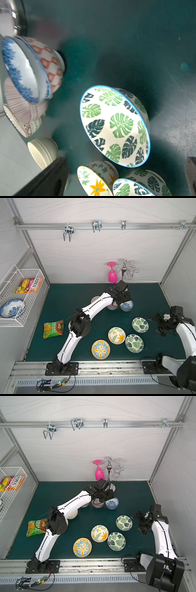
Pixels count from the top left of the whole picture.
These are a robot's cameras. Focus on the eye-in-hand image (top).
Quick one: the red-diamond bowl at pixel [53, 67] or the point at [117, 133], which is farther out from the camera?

The red-diamond bowl at pixel [53, 67].

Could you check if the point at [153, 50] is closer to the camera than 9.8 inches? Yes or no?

Yes.

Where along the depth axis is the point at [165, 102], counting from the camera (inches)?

6.6 inches.

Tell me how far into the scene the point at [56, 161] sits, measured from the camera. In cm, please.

9.4 centimetres.

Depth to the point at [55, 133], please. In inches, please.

18.4 inches.

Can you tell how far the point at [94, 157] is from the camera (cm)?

34.9 centimetres.

